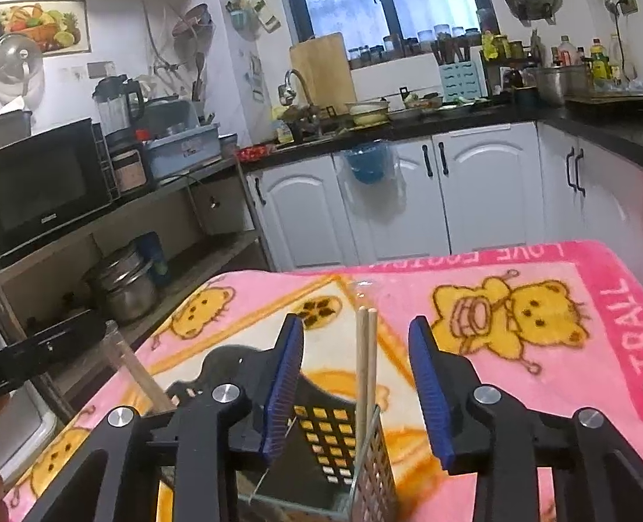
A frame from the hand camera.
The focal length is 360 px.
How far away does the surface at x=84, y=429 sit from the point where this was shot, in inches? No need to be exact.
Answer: Looks like 16 inches.
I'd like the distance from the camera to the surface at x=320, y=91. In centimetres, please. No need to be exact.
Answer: It's roughly 178 centimetres from the lens.
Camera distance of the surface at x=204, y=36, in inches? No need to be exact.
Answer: Around 62 inches.
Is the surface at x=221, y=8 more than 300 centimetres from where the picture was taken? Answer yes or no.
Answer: No
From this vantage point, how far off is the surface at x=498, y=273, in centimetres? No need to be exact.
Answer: Its depth is about 50 centimetres.
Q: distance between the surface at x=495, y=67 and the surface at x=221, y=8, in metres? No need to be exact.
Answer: It's about 1.47 metres.
